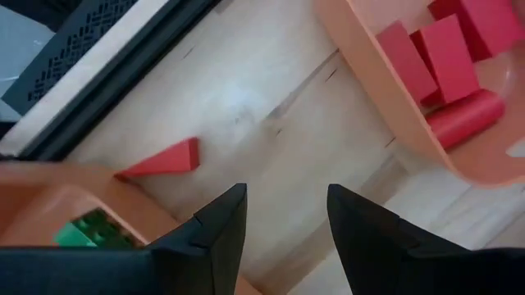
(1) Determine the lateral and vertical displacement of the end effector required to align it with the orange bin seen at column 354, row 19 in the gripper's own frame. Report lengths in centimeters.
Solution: right by 4.2 centimetres, then up by 7.5 centimetres
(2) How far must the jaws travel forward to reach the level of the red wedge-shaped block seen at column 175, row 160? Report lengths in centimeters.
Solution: approx. 8.8 centimetres
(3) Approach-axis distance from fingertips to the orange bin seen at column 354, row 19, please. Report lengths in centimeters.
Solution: approx. 7.5 centimetres
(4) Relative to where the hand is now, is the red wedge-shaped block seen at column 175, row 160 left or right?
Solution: left
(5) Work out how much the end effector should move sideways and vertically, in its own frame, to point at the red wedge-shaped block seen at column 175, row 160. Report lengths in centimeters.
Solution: left by 7.7 centimetres, then down by 2.0 centimetres
